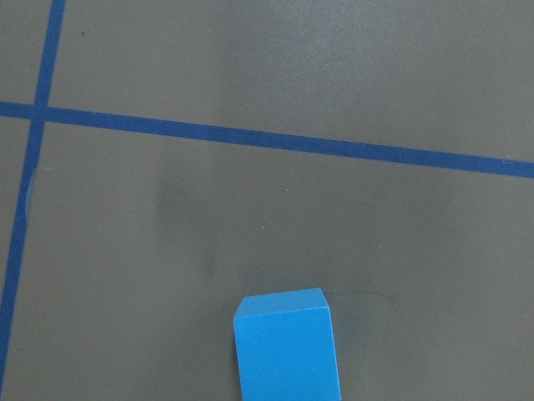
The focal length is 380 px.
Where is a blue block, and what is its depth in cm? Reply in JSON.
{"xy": [284, 336], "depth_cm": 19.3}
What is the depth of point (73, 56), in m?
0.26
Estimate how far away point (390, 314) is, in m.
0.24
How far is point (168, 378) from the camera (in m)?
0.25
